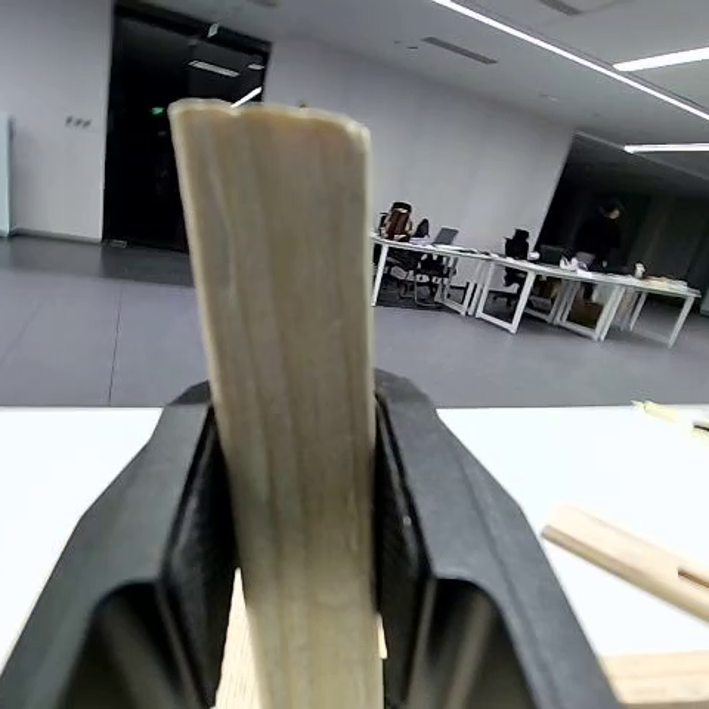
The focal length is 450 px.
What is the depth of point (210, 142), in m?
0.06
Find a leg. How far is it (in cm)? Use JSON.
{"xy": [284, 370], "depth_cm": 6.9}
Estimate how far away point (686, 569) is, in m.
0.38
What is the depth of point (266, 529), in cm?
7.4
